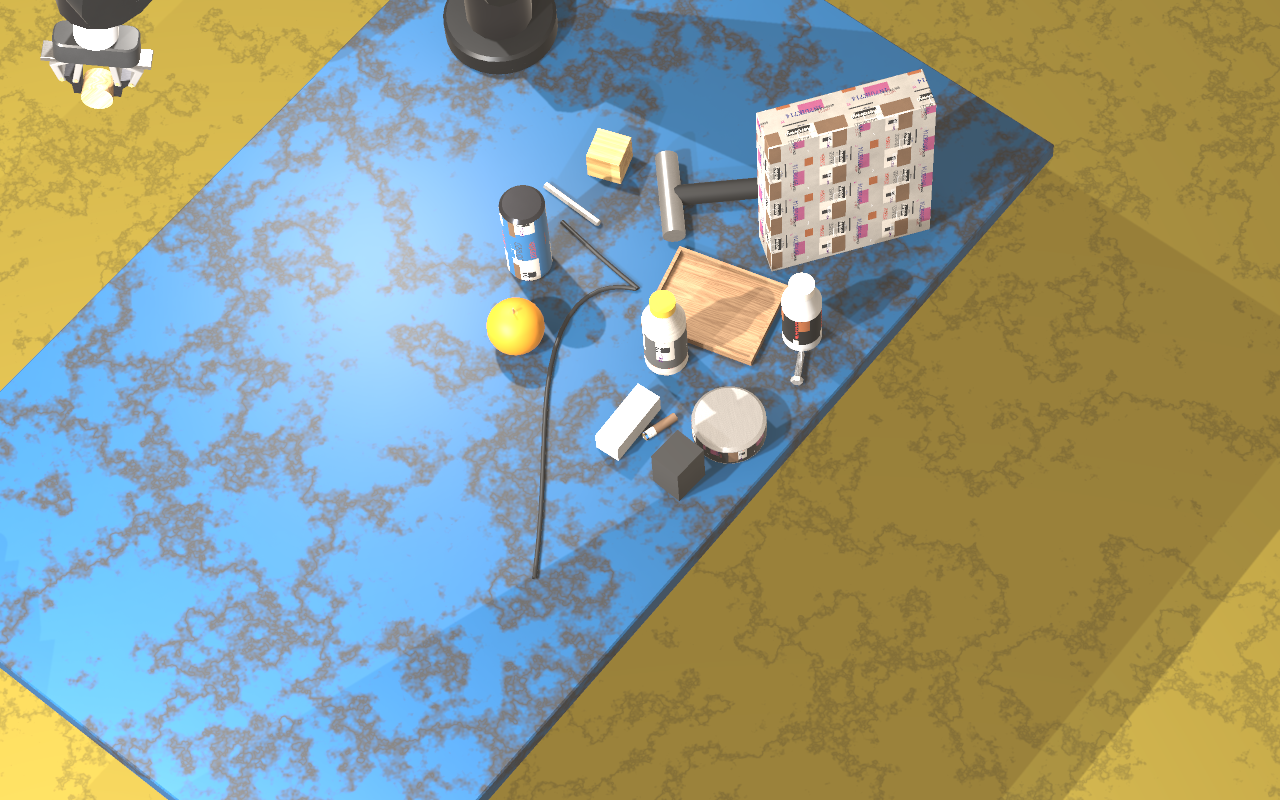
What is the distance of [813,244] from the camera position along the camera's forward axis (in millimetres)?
4102

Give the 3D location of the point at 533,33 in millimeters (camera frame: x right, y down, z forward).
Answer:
(-128, -440, 4262)

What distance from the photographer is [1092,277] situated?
5041 millimetres

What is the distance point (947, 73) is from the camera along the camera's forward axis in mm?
5217

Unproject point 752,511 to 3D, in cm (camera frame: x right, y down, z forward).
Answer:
(15.5, 15.4, 488.8)

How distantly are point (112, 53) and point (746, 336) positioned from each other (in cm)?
81.1

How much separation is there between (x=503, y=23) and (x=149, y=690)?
36.05 inches

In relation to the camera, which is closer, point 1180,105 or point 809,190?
point 809,190

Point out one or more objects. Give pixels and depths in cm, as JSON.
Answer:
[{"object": "block", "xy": [678, 465], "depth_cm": 394.6}, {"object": "tray", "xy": [723, 304], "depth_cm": 410.8}]

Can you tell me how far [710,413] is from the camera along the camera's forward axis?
4004 mm

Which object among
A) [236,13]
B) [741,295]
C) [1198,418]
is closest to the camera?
[741,295]

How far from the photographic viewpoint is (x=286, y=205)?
13.788 ft

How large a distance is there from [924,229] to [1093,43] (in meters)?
1.183

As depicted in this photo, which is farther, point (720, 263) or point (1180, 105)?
point (1180, 105)

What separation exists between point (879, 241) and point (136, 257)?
2.866 ft

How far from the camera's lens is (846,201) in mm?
4040

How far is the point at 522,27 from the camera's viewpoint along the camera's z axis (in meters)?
4.259

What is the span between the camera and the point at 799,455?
4.926m
